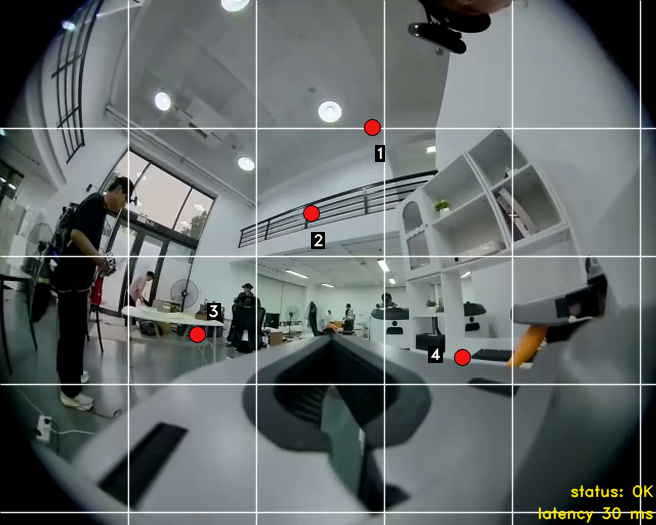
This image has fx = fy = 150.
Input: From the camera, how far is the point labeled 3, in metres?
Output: 3.08m
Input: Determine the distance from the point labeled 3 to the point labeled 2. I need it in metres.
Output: 4.45m
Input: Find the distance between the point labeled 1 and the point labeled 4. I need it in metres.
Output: 4.97m
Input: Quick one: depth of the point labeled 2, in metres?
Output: 3.94m
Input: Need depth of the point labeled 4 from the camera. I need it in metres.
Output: 0.62m
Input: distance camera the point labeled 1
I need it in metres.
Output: 3.35m
